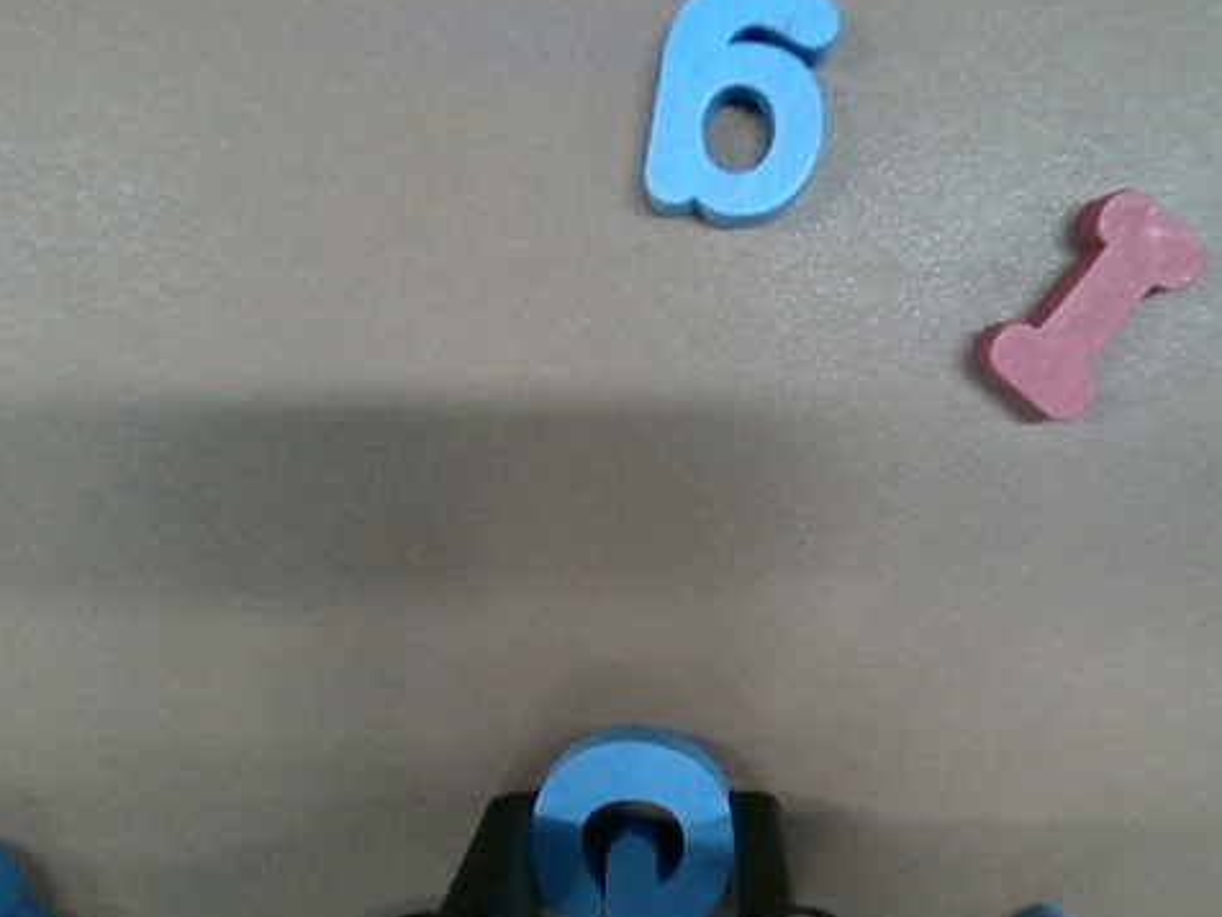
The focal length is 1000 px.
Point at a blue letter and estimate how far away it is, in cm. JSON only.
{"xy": [748, 39], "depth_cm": 13.9}
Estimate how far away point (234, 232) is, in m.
0.146
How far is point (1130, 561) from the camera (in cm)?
14.9
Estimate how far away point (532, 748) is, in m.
0.154
